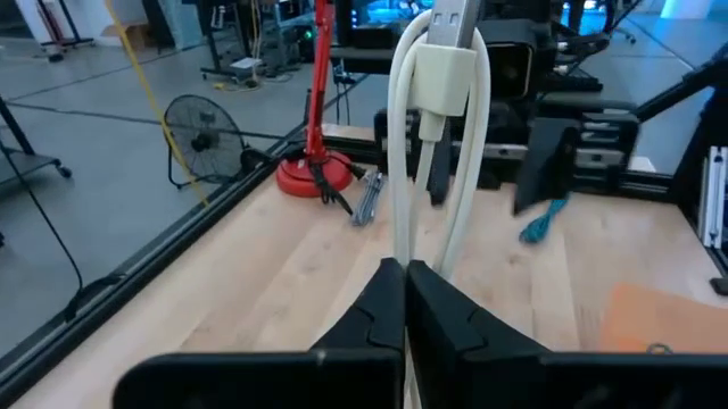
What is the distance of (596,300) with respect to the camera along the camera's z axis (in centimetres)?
45.3

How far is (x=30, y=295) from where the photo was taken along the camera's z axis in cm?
166.9

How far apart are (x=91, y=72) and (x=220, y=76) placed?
75.23 inches

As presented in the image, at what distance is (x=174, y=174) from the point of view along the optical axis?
8.574 feet

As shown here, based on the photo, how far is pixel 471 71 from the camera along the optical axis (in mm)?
101

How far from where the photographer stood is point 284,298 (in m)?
0.471

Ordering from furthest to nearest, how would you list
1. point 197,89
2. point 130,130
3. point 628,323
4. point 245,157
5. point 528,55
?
point 197,89
point 130,130
point 245,157
point 628,323
point 528,55

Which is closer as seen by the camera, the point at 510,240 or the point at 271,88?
the point at 510,240

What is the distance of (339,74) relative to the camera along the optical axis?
3.879 ft

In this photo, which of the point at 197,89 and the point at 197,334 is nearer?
the point at 197,334

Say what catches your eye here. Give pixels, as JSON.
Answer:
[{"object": "white USB cable", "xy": [438, 125]}]

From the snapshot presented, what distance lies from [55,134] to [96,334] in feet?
12.772

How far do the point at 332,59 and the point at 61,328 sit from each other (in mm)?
927

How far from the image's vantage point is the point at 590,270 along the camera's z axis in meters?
0.497

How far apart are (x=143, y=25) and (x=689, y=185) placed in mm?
6735

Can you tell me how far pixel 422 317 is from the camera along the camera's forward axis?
8.1 centimetres

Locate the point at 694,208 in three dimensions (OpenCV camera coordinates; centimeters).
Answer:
(52.8, 0.0, 58.7)

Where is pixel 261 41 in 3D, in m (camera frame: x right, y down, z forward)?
(-1.382, -2.185, 4.788)
